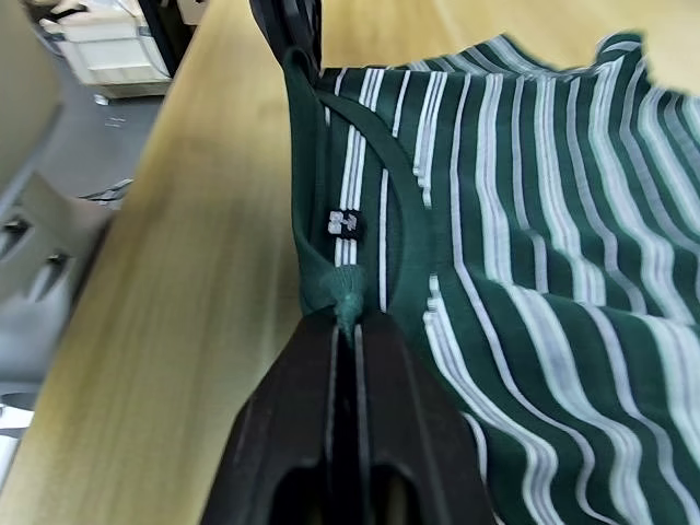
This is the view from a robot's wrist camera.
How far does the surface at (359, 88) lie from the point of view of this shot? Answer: Around 20.1 cm
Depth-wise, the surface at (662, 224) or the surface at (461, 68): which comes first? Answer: The surface at (662, 224)
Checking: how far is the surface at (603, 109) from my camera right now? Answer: Around 20.8 cm
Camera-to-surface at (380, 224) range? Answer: Around 15.9 cm
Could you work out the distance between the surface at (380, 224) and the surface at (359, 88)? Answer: Around 9.9 cm
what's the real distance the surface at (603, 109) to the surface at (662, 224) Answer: Around 9.1 cm
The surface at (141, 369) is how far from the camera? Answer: Around 14.4 cm
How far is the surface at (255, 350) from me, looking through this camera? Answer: Around 14.7 cm
